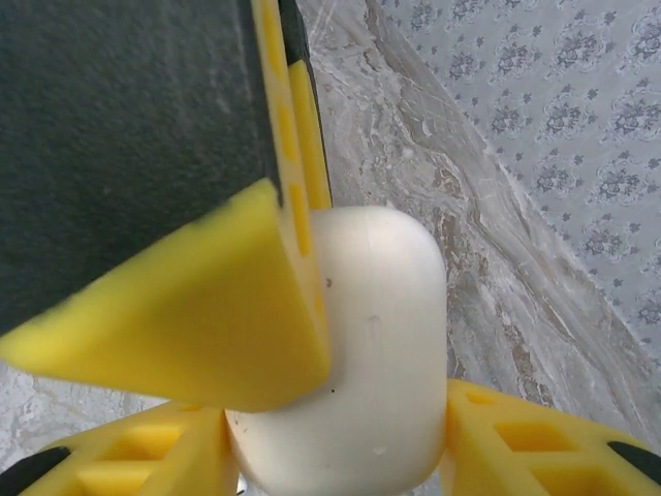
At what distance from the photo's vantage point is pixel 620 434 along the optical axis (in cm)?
6.4

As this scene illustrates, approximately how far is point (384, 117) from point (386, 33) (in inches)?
8.25

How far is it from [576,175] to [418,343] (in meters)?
0.612

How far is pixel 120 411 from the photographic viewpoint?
29.3cm

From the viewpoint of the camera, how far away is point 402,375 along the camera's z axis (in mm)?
72

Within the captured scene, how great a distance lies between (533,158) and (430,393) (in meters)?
0.630

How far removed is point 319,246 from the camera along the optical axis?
7.1 cm

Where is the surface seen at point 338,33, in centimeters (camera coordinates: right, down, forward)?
(1.0, -33.3, 62.2)

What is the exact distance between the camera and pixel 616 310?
22.87 inches

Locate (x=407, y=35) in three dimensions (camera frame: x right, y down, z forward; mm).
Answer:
(134, -376, 708)

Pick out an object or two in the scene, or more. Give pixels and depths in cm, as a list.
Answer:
- case (387,331): 7.0 cm

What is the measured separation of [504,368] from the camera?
446 mm

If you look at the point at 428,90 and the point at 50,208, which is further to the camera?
the point at 428,90

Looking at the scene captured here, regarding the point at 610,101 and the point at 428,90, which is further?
the point at 428,90

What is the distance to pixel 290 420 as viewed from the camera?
0.072 meters

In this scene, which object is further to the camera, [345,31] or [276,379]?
[345,31]

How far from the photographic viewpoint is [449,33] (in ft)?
2.127

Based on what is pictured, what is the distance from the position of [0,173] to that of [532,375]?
0.513 metres
